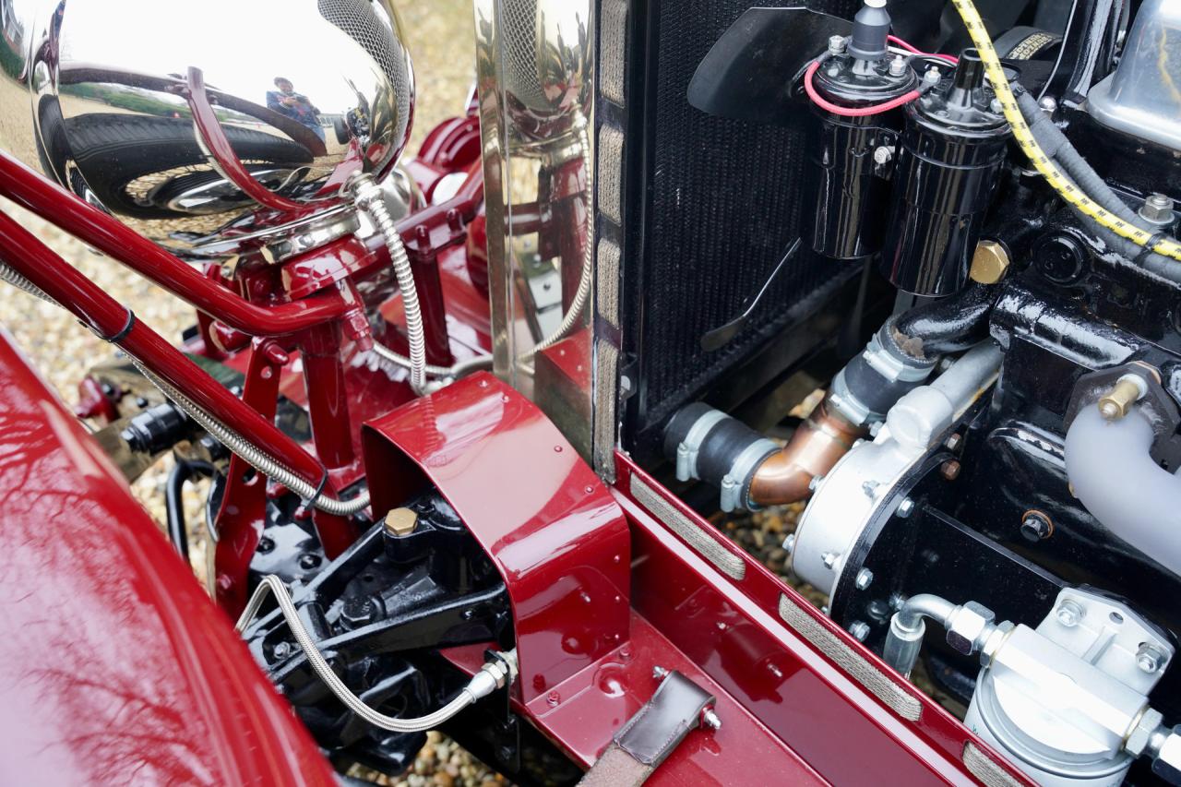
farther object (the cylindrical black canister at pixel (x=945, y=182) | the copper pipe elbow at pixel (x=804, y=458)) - the copper pipe elbow
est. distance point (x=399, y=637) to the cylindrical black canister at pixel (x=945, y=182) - 44.2 centimeters
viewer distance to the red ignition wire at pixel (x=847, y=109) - 96.5 centimeters
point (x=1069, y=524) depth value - 101.6 centimeters
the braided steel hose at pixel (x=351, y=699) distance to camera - 101.1 centimeters
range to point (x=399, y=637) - 105.5 centimeters
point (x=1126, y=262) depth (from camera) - 93.6 centimeters
